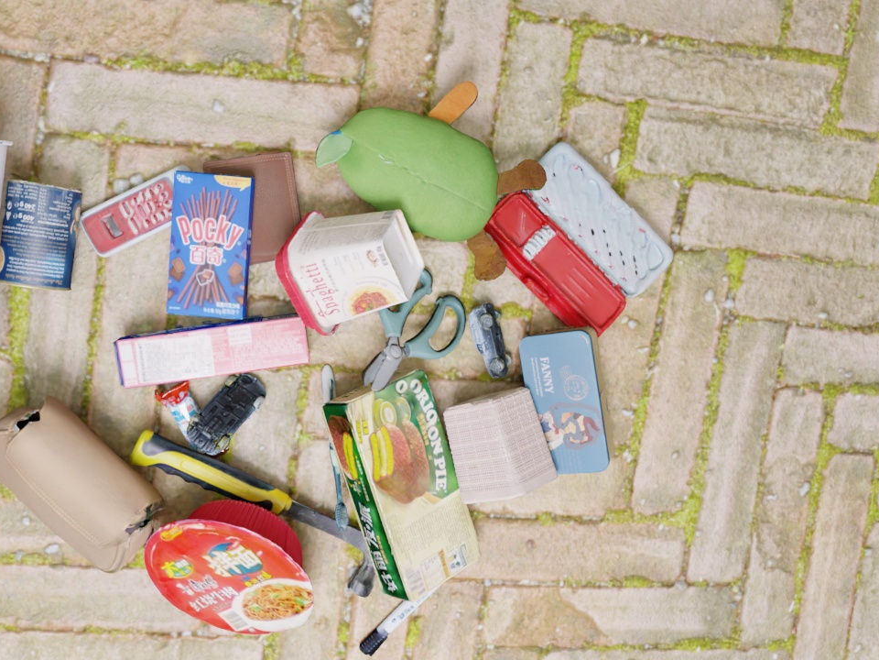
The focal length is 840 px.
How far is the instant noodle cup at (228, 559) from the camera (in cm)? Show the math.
Endpoints: (147, 573), (306, 573)
Actual size ≈ 17.6 cm
Size in the image = 306 - 147 = 159 px
Distance = focal length × actual size / size in the image = 840 × 17.6 / 159 = 93.0 cm
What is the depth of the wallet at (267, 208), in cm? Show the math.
Endpoints: (245, 156), (263, 262)
Actual size ≈ 12.2 cm
Size in the image = √((263 - 245)² + (262 - 156)²) = 108 px
Distance = focal length × actual size / size in the image = 840 × 12.2 / 108 = 94.9 cm
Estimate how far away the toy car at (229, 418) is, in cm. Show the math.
Endpoints: (255, 375), (198, 451)
Actual size ≈ 10.7 cm
Size in the image = √((255 - 198)² + (451 - 375)²) = 95 px
Distance = focal length × actual size / size in the image = 840 × 10.7 / 95 = 94.6 cm
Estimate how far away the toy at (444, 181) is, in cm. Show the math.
Endpoints: (320, 141), (505, 268)
Actual size ≈ 25.2 cm
Size in the image = √((505 - 320)² + (268 - 141)²) = 224 px
Distance = focal length × actual size / size in the image = 840 × 25.2 / 224 = 94.5 cm
